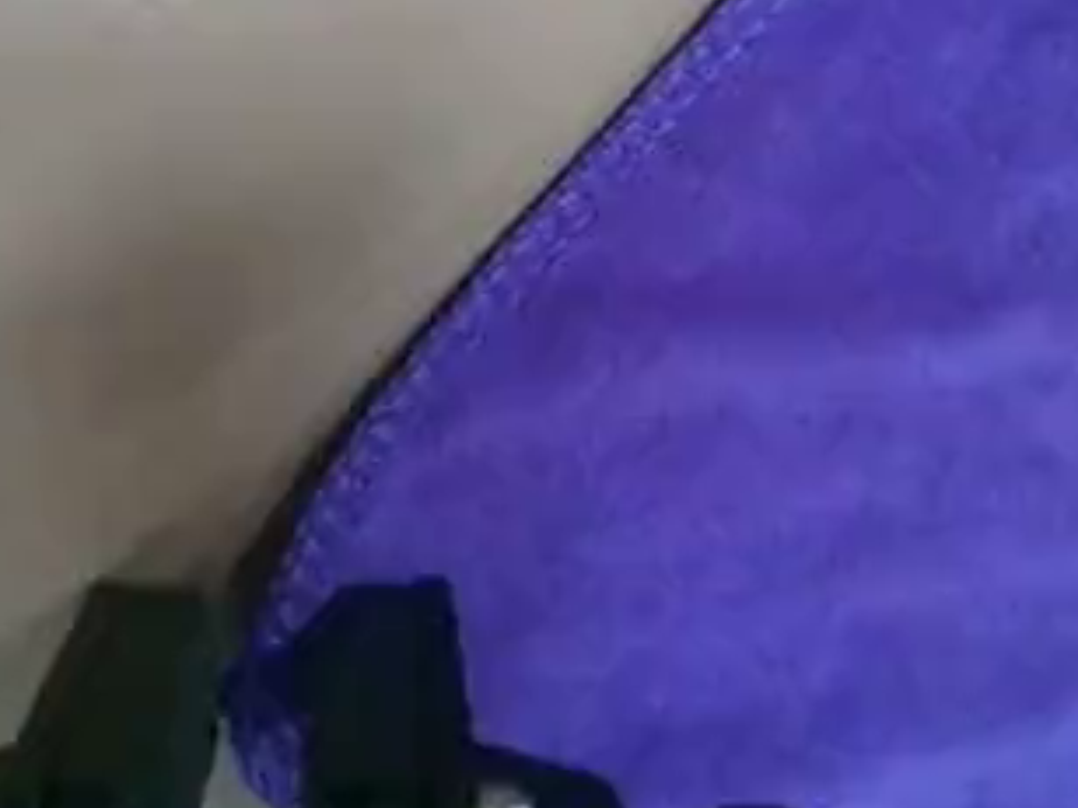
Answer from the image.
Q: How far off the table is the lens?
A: Approximately 15.9 cm
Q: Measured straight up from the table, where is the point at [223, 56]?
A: Approximately 0.0 cm
